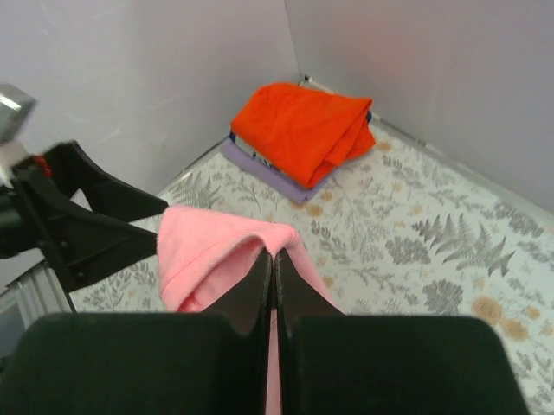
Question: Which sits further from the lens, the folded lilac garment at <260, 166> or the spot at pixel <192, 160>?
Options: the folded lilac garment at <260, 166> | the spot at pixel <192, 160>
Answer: the spot at pixel <192, 160>

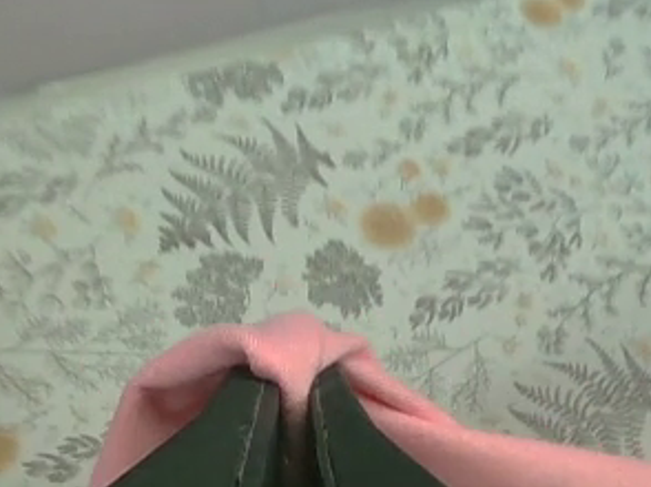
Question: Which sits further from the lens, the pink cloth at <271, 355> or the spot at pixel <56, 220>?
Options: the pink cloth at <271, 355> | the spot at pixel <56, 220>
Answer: the spot at pixel <56, 220>

